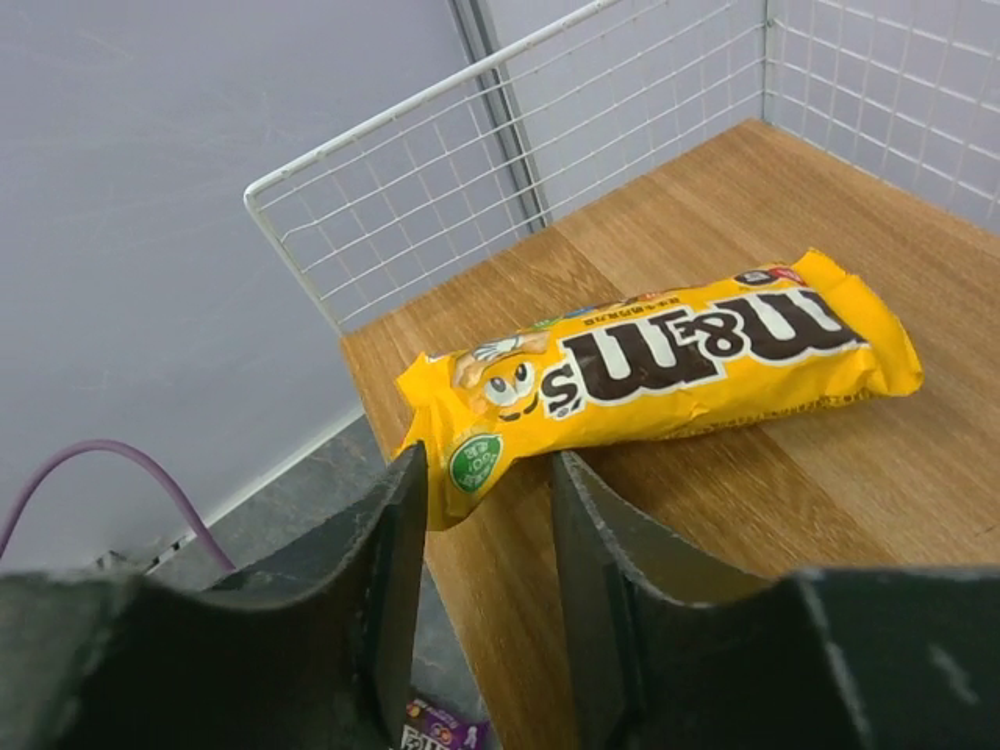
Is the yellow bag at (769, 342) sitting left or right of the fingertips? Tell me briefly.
Looks like right.
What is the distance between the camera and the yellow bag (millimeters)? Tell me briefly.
Close to 140 millimeters.
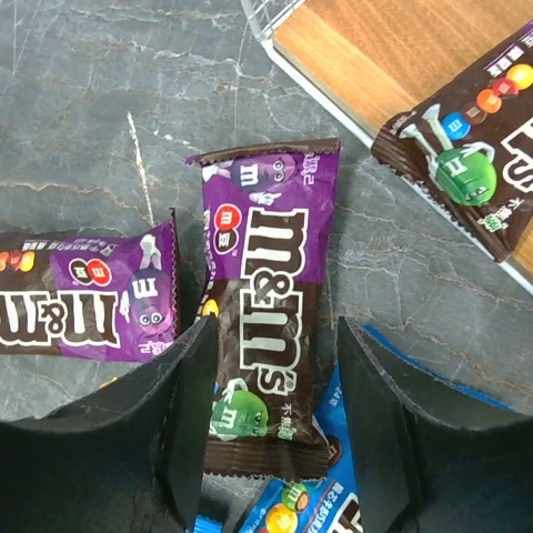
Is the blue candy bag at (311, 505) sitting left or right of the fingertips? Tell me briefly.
Looks like right.
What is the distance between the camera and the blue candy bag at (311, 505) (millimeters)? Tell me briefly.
Close to 151 millimeters.
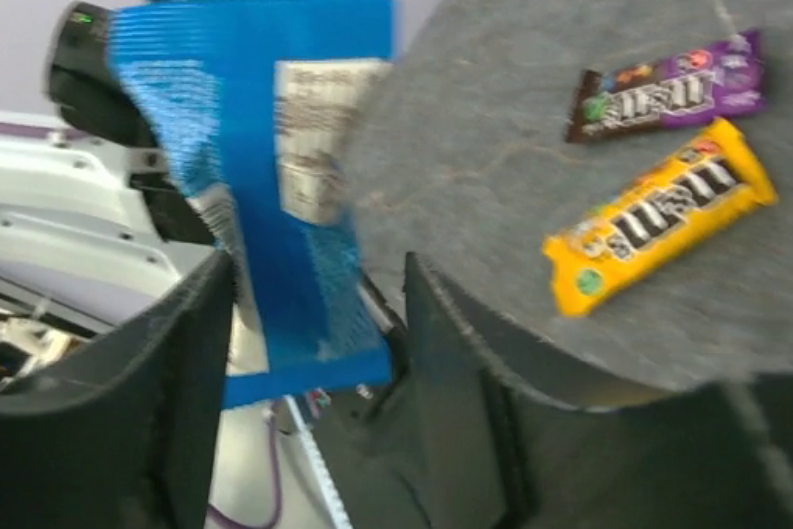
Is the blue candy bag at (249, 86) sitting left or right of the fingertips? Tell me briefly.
Looks like left.
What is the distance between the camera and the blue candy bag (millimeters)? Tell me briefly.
Close to 129 millimeters.
